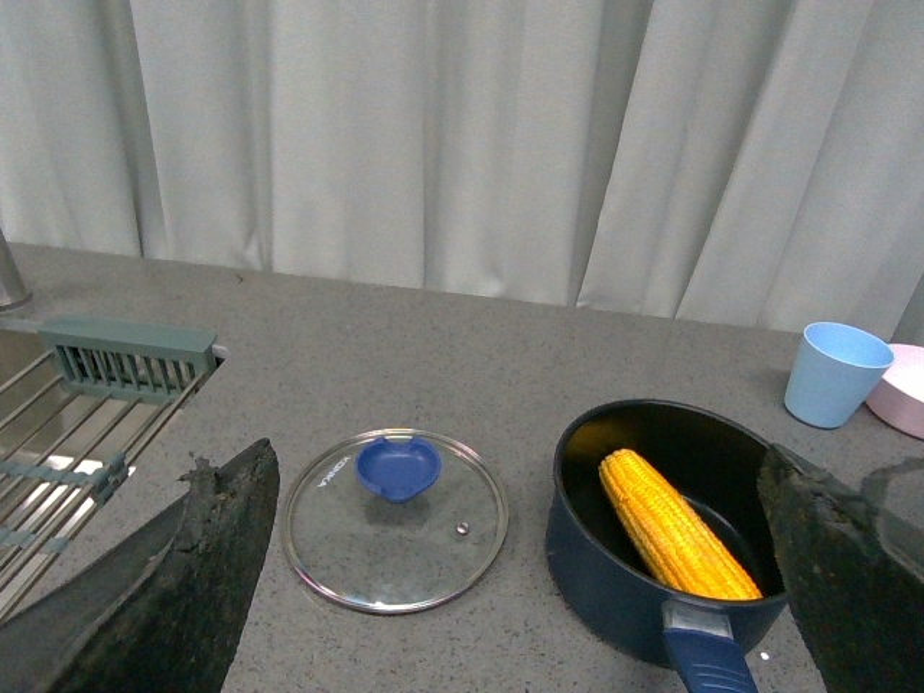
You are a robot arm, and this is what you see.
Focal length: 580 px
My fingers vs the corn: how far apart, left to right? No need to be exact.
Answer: Right 13 cm
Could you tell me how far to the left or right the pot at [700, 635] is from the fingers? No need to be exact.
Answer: Right 11 cm
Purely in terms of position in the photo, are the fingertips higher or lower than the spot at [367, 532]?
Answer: Higher
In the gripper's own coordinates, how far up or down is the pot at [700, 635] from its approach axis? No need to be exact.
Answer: Down 20 cm
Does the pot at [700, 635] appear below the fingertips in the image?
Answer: Yes
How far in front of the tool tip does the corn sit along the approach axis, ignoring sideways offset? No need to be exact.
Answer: 16 cm
